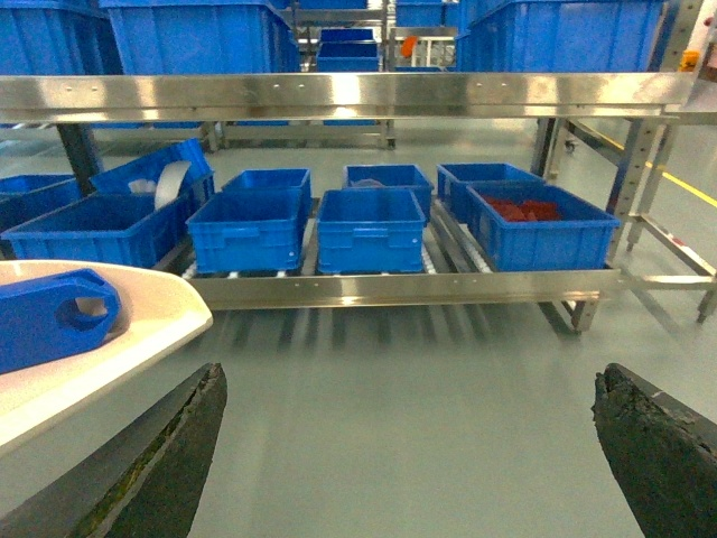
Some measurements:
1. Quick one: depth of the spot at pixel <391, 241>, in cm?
129.6
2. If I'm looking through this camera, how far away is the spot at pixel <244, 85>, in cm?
99.1
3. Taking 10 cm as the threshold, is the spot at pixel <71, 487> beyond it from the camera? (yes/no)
No
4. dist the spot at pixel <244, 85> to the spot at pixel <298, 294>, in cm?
56.6
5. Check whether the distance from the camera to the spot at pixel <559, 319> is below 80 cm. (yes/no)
No
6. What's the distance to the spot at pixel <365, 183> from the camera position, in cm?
184.5
